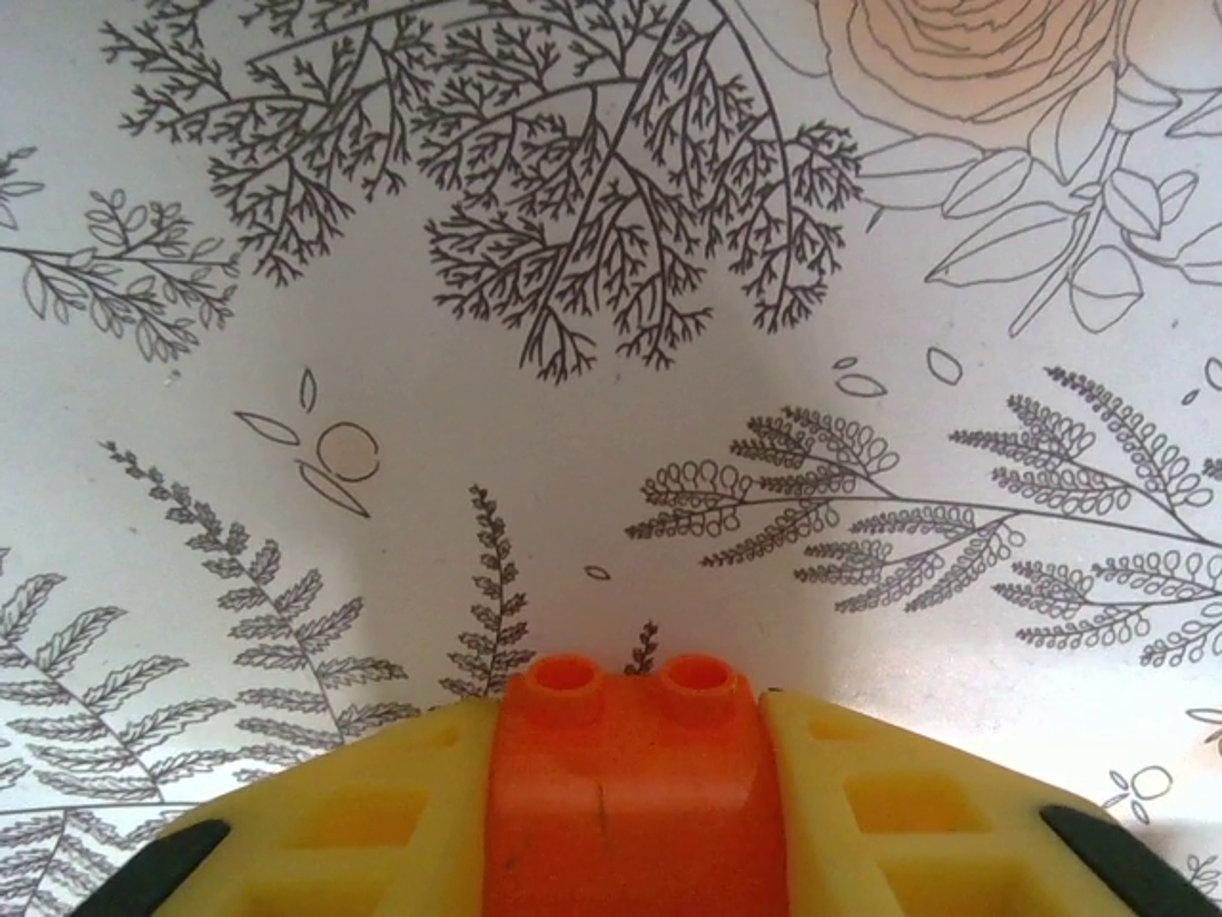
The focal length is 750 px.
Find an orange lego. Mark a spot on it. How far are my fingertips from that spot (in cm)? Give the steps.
Where the fingertips would meet: at (631, 732), depth ≈ 9.4 cm
Orange lego: at (634, 793), depth ≈ 7.7 cm
Ahead = object depth - fingertip depth = 7.7 - 9.4 = -1.7 cm
Right of the fingertips ≈ 0.0 cm
Down from the fingertips ≈ 0.1 cm
Straight-line distance = √(ahead² + right² + down²) = √((-1.7)² + 0.0² + 0.1²) = 1.7 cm
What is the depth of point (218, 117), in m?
0.079
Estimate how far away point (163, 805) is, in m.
0.100
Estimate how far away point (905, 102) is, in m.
0.081
